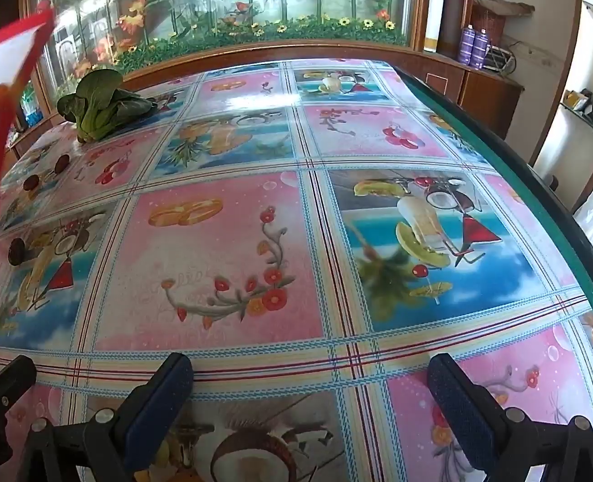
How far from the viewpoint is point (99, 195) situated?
0.208 metres

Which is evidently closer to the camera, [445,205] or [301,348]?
[301,348]

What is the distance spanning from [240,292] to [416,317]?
0.286 ft

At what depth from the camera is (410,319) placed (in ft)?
0.396

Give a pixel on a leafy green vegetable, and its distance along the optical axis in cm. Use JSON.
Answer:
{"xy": [100, 104], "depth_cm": 28.2}

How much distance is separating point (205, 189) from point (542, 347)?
0.793 ft

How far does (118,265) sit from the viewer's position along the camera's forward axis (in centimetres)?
15.1

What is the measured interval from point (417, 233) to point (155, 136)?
28.9cm

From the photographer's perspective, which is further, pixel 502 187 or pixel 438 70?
pixel 438 70

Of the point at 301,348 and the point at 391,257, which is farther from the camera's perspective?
the point at 391,257

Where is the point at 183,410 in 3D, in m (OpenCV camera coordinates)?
(-0.049, 0.069, 0.095)

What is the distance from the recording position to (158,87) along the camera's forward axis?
40.9cm

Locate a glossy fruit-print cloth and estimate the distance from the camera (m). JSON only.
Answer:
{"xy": [268, 240], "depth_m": 0.158}

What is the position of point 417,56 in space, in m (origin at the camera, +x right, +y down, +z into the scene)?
(0.518, -0.852, 0.972)

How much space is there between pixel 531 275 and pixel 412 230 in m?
0.091

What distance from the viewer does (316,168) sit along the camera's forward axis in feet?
0.680

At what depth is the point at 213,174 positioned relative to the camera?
8.18 inches

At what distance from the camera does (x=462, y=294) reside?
128mm

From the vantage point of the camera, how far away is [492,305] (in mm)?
122
